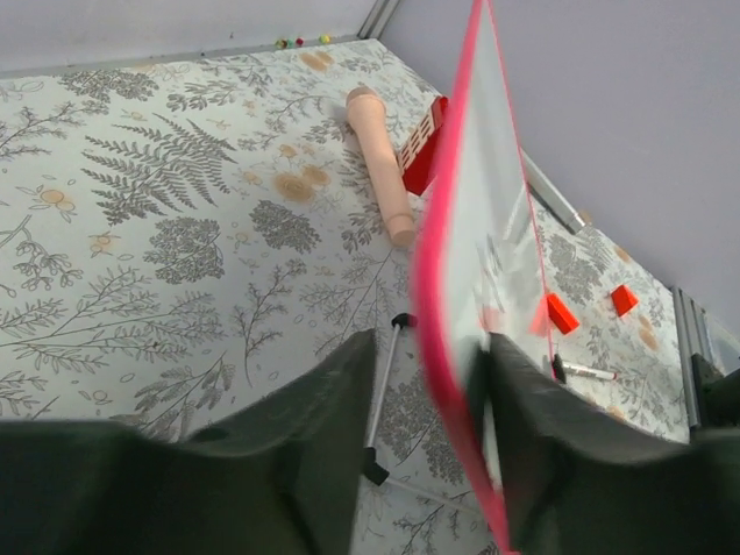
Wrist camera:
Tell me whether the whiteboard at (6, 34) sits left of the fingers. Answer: Yep.
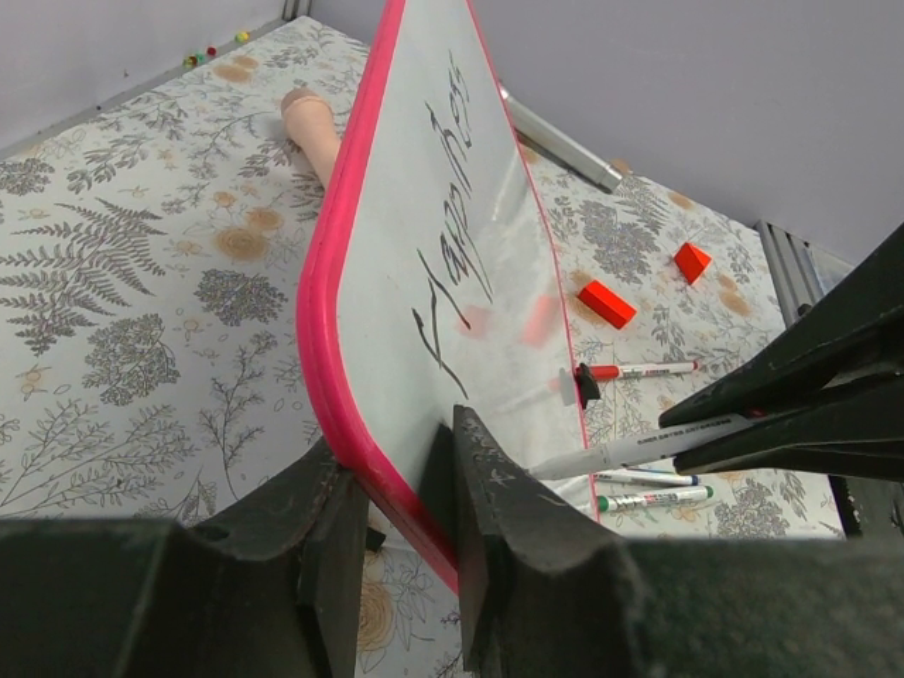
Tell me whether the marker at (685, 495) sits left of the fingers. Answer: Nope.
